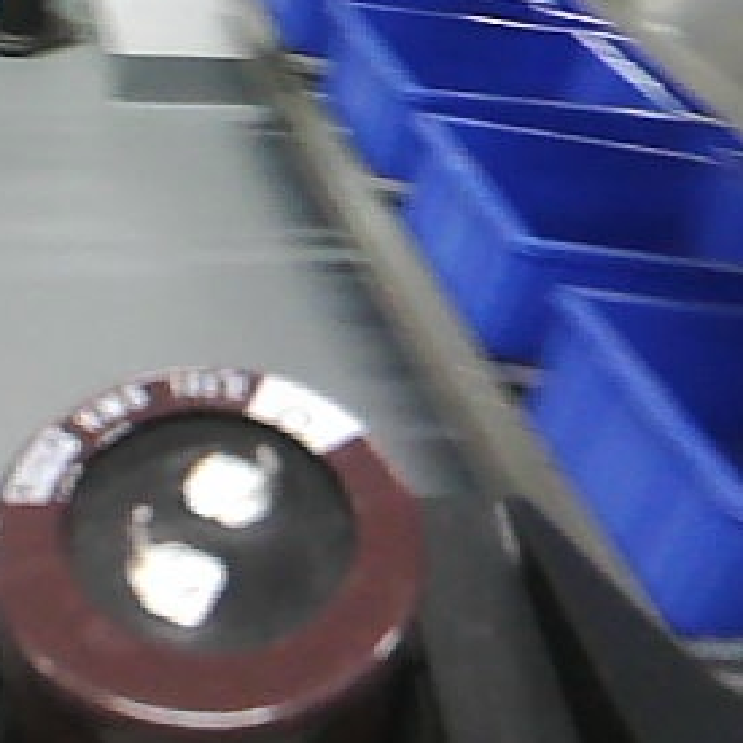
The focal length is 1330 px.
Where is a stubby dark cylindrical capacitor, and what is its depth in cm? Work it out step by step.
Pixel: (208, 534)
Endpoints: (1, 646), (402, 646)
Apparent span = 402 - 1 = 401 px
Real span ≈ 3.0 cm
Distance from the camera = focal length · real span / apparent span = 1330 · 3.0 / 401 = 10.0 cm
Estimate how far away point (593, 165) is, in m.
1.93
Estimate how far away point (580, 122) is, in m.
2.14
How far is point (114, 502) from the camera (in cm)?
10.8
